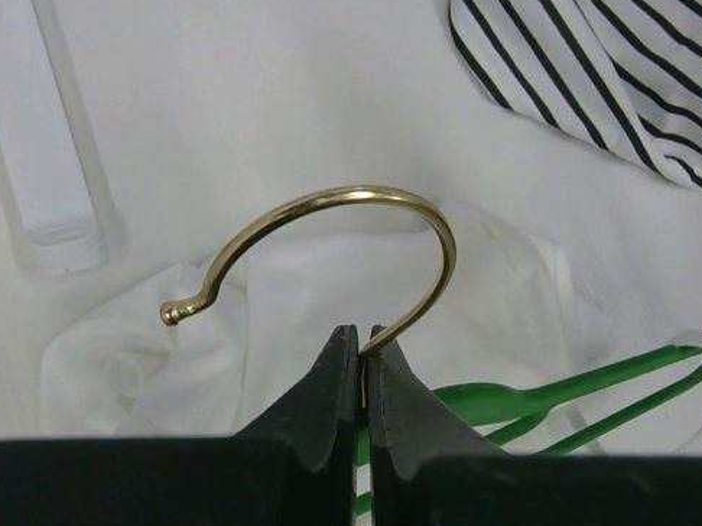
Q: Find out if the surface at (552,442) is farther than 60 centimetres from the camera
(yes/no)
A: no
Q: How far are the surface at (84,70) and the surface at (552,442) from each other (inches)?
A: Looks like 12.5 inches.
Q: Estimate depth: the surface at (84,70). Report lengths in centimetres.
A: About 28.1 centimetres.
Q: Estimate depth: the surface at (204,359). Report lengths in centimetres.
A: About 22.3 centimetres.
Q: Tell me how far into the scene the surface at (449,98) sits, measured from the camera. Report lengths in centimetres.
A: Roughly 34.3 centimetres.
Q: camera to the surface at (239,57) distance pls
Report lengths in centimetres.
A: I'd say 30.7 centimetres.
